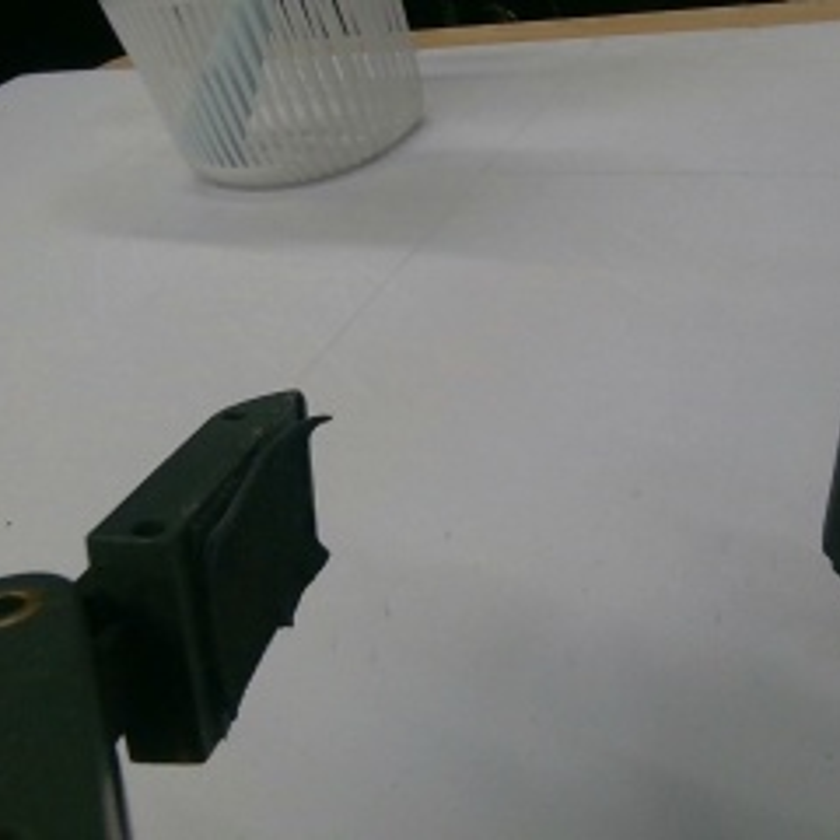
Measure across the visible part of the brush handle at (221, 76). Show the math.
True span ≈ 2.7 cm
Edges: (197, 72), (258, 84)
Span in pixels = √((258 − 197)² + (84 − 72)²) = 62 px
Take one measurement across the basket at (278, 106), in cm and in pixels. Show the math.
True span ≈ 12.0 cm
Edges: (148, 94), (421, 94)
Span in pixels = 421 − 148 = 273 px
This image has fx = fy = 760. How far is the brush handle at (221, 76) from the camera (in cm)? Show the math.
Distance from the camera = focal length × true span ÷ span in pixels = 760 × 2.7 ÷ 62 = 33.1 cm
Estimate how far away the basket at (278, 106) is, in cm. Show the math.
Distance from the camera = focal length × true span ÷ span in pixels = 760 × 12.0 ÷ 273 = 33.4 cm
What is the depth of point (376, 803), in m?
0.14
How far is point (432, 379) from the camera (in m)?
0.22
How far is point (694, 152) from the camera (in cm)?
29.5
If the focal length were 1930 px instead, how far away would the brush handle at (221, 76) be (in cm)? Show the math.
Distance from the camera = focal length × true span ÷ span in pixels = 1930 × 2.7 ÷ 62 = 84.0 cm
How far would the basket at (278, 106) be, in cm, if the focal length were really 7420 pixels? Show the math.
Distance from the camera = focal length × true span ÷ span in pixels = 7420 × 12.0 ÷ 273 = 326.2 cm
